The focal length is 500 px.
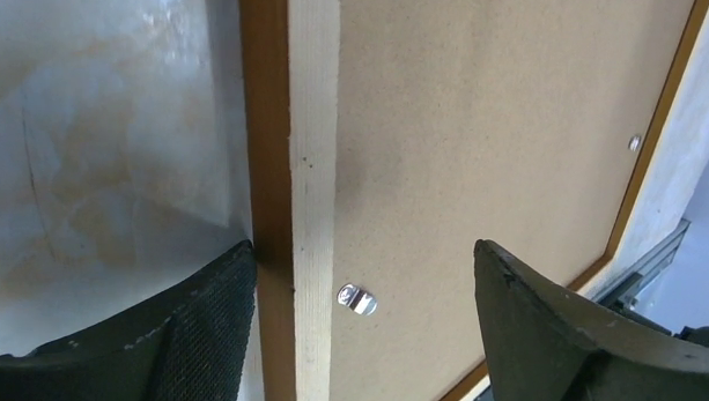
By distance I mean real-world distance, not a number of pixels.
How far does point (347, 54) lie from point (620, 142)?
27.1 cm

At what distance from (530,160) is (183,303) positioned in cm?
19.8

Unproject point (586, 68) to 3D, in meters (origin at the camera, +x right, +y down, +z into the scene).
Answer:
(0.119, -0.067, 0.249)

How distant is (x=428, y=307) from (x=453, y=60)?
0.117 meters

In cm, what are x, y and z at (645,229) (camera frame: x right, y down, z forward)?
(32.3, 3.2, 54.3)

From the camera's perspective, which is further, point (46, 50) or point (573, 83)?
point (573, 83)

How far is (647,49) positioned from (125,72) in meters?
0.305

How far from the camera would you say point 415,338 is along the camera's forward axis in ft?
0.781

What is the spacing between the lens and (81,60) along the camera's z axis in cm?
10.0

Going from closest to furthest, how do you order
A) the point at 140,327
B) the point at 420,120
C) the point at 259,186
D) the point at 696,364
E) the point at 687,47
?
the point at 696,364
the point at 140,327
the point at 259,186
the point at 420,120
the point at 687,47

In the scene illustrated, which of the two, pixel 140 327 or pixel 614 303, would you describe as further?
pixel 614 303

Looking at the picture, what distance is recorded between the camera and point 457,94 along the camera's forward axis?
7.09 inches

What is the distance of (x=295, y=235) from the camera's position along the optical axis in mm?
138

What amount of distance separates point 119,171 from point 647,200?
51.3 centimetres

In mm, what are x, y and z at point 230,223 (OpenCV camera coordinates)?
(-35, 6, 143)

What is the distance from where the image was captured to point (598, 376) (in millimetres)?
72

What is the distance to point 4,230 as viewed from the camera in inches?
4.07

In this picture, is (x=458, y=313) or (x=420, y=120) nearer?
(x=420, y=120)

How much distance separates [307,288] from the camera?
0.498 ft

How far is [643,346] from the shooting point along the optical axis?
7.3 centimetres

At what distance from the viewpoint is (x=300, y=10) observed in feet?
0.365

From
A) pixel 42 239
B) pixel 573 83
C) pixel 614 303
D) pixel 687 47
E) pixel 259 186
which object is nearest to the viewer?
pixel 42 239

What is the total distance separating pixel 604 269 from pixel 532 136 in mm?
241
